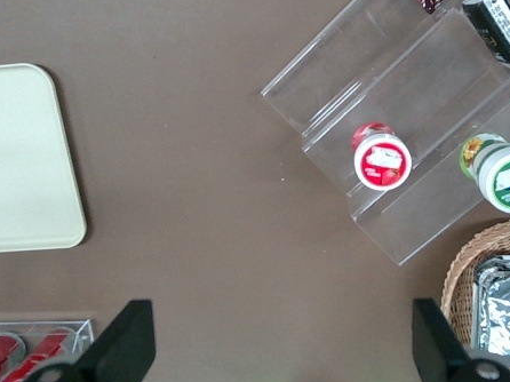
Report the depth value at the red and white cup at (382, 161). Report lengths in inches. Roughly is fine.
Approx. 15 in.
